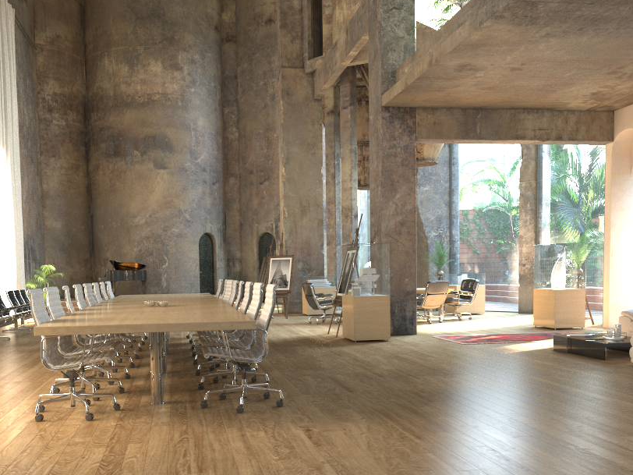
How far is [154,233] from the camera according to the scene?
79.1 ft

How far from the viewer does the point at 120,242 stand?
79.4 feet

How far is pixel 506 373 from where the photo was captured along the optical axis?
730 cm

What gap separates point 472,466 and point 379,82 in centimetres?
904

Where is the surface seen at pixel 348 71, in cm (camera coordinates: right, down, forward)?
(80, -417, 1815)

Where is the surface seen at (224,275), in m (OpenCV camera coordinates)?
(-3.52, 1.46, 26.00)

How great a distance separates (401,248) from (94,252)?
53.9ft

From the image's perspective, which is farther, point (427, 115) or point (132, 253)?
point (132, 253)

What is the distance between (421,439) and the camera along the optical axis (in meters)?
4.43

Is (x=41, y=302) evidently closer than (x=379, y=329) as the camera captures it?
Yes

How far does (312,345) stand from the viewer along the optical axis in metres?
10.4

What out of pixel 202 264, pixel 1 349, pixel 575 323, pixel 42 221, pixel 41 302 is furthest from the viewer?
pixel 202 264

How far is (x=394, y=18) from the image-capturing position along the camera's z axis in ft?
39.4

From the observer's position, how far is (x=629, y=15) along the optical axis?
8.02m

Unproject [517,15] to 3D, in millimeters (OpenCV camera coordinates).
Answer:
(2166, -2378, 7901)

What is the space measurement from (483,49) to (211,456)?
6.76 meters

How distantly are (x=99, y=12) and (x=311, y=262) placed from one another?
42.5 ft

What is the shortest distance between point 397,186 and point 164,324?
24.6 ft

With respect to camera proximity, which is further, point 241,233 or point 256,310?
point 241,233

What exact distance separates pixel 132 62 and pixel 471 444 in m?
22.6

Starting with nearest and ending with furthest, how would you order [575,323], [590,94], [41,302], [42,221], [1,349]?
[41,302]
[1,349]
[590,94]
[575,323]
[42,221]

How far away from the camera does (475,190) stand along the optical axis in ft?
123

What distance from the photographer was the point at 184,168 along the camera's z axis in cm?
2461
